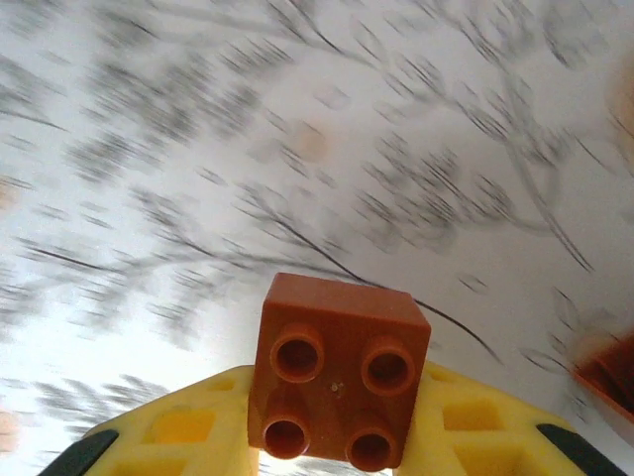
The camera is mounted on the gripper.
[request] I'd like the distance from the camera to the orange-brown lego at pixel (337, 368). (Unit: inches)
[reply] Around 2.8 in
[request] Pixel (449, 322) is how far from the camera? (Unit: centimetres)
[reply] Around 10.3 cm
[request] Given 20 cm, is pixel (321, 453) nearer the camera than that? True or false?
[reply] True
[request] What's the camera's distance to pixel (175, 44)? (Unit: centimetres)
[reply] Around 10.8 cm
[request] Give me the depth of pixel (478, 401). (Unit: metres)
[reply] Around 0.071 m
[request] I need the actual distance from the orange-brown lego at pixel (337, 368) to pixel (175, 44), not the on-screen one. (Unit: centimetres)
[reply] Around 9.7 cm
